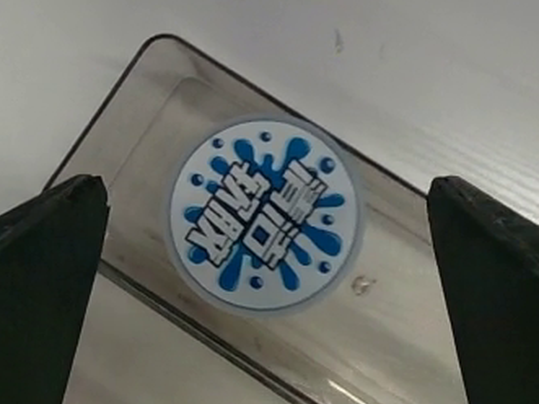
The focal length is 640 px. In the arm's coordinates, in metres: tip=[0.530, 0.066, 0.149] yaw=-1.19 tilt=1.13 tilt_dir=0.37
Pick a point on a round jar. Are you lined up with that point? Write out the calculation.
Round jar: pixel (262, 217)
Going straight down, the gripper lands at: (268, 208)
Error right in the picture: about -0.001 m
Error up in the picture: about -0.004 m
Picture right, in the arm's axes = (cos(yaw), sin(yaw)) = (cos(-1.19), sin(-1.19)) = (0.372, -0.928)
Picture up, in the arm's axes = (-sin(yaw), cos(yaw)) = (0.928, 0.372)
Move = error right * picture right + error up * picture up = -0.001 * (0.372, -0.928) + (-0.004) * (0.928, 0.372) = (-0.004, -0.001) m
Target = tip + move = (0.530, 0.066) + (-0.004, -0.001) = (0.526, 0.065) m
Length of the move = sqrt((-0.004)^2 + (-0.001)^2) = 0.004 m
Lined up (within 0.02 m)? 0.004 < 0.02, so yes
